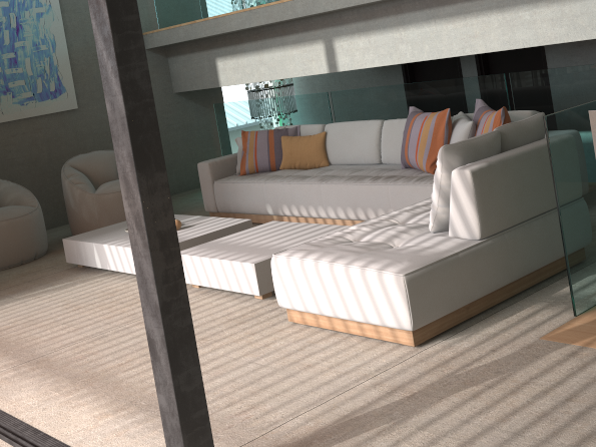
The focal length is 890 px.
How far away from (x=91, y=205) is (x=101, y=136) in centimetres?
178

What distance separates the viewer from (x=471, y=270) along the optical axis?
14.8 feet

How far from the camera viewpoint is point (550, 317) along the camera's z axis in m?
4.46

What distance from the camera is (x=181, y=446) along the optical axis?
3.19 metres

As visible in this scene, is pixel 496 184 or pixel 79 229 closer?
pixel 496 184

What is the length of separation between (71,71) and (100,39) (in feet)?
23.1

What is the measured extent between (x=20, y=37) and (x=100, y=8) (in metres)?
6.84

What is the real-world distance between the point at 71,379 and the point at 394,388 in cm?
177

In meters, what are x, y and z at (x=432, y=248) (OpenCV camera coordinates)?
(0.68, 0.12, 4.55)

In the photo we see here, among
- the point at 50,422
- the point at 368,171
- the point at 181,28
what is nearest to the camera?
the point at 50,422

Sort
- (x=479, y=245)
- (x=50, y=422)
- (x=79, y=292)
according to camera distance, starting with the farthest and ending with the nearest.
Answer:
1. (x=79, y=292)
2. (x=479, y=245)
3. (x=50, y=422)

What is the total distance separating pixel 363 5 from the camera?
25.8ft

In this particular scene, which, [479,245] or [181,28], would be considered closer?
[479,245]

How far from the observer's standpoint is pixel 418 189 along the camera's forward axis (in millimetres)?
6368

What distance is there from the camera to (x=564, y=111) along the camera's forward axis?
14.2 ft

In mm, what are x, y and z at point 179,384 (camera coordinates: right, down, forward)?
(-409, 546, 3156)

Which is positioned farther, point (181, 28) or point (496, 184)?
point (181, 28)

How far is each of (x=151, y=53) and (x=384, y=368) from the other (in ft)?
23.1

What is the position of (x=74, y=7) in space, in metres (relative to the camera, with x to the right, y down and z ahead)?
(-2.51, -2.41, 9.65)

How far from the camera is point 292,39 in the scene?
874 cm

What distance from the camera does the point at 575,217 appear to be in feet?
14.4

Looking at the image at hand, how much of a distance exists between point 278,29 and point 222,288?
12.8ft

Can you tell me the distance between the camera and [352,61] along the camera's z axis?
8.21 metres
